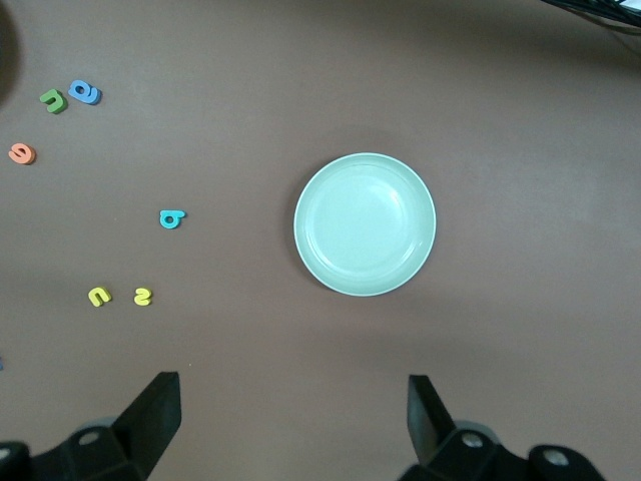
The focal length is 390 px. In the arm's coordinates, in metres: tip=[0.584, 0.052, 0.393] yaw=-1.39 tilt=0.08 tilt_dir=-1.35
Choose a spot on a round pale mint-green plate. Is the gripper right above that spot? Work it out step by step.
Round pale mint-green plate: pixel (366, 214)
Going straight down, the gripper lands at: (290, 253)
Gap right in the picture ≈ 0.107 m
Gap up in the picture ≈ 0.053 m
Picture right, in the arm's axes = (cos(yaw), sin(yaw)) = (cos(-1.39), sin(-1.39)) = (0.180, -0.984)
Picture up, in the arm's axes = (-sin(yaw), cos(yaw)) = (0.984, 0.180)
Move = gap right × picture right + gap up × picture up = 0.107 × (0.180, -0.984) + 0.053 × (0.984, 0.180) = (0.071, -0.096) m
New position = tip + move = (0.584, 0.052) + (0.071, -0.096) = (0.655, -0.044) m
Distance to move = √(0.071² + (-0.096)²) = 0.119 m
Lined up (within 0.02 m)? 0.119 ≥ 0.02, so no
